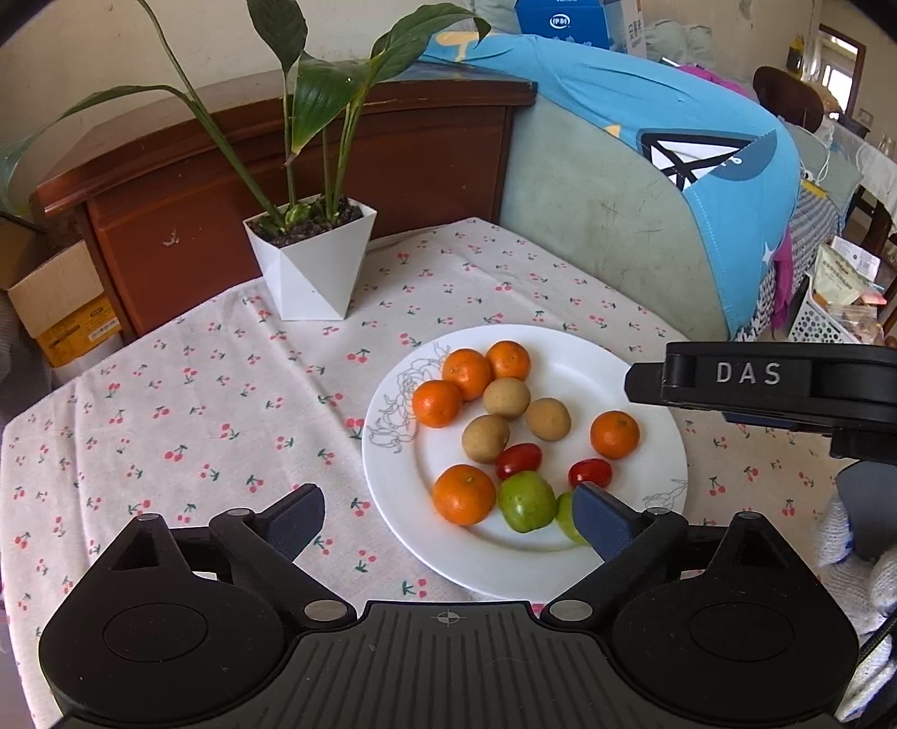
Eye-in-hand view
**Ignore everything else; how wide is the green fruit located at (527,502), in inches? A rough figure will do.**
1

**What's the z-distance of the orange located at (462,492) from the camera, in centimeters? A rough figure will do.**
21

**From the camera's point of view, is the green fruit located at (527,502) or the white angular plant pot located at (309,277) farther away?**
white angular plant pot

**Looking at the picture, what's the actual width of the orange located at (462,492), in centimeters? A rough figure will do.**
3

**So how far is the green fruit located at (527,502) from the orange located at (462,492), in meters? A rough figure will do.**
0.03

